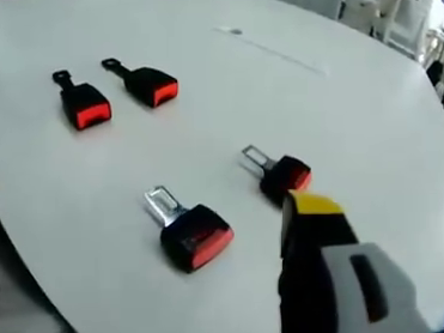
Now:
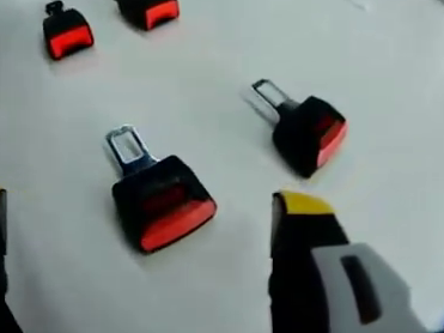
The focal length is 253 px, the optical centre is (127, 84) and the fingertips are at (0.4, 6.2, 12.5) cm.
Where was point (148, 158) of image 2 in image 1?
[181, 207]
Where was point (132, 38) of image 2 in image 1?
[141, 114]
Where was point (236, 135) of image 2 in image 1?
[234, 188]
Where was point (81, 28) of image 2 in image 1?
[103, 104]
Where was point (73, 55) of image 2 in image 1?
[94, 127]
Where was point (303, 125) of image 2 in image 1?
[281, 176]
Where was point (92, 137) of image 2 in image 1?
[128, 196]
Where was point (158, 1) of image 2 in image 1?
[162, 83]
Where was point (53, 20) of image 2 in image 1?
[71, 94]
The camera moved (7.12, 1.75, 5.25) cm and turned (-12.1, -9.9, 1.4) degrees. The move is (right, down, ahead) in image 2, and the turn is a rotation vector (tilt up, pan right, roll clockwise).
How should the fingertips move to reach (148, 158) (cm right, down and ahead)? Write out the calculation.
Match in image 1: (181, 207)
Lens distortion: large, but it mostly cancels out here
With the camera's turn undone = (181, 207) rotated by (12.1, 9.9, -1.4) degrees = (225, 149)
Parallax in x = 225 - 148 = 77 px
Pixels from centre = 225 - 127 = 98 px
Depth = (focal length * move right - pixels from centre * move ahead) / parallax = (253 * 7.12 - 98 * 5.25) / 77 = (1801.36 - 514.5) / 77 = 1286.86 / 77 = 16.7 cm
Right of the camera ~ 1.5 cm
Down from the camera ~ 5.1 cm
Offset = (right, down, depth) - fingertips = (1.5, 5.1, 16.7) - (0.4, 6.2, 12.5) = (1.1, -1.1, 4.2) cm
Between the fingers? no
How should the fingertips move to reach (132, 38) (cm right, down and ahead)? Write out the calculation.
Match in image 1: (141, 114)
Lens distortion: small
With the camera's turn undone = (141, 114) rotated by (12.1, 9.9, -1.4) degrees = (186, 59)
Parallax in x = 186 - 132 = 54 px
Pixels from centre = 186 - 127 = 59 px
Depth = (focal length * move right - pixels from centre * move ahead) / parallax = (253 * 7.12 - 59 * 5.25) / 54 = (1801.36 - 309.75) / 54 = 1491.61 / 54 = 27.6 cm
Right of the camera = (x - centre x) * depth / focal length = (132 - 127) * 27.6 / 253 = 0.5 cm
Down from the camera = (y - centre y) * depth / focal length = (38 - 84) * 27.6 / 253 = -5.0 cm
Offset = (right, down, depth) - fingertips = (0.5, -5.0, 27.6) - (0.4, 6.2, 12.5) = (0.1, -11.2, 15.1) cm
Between the fingers? no
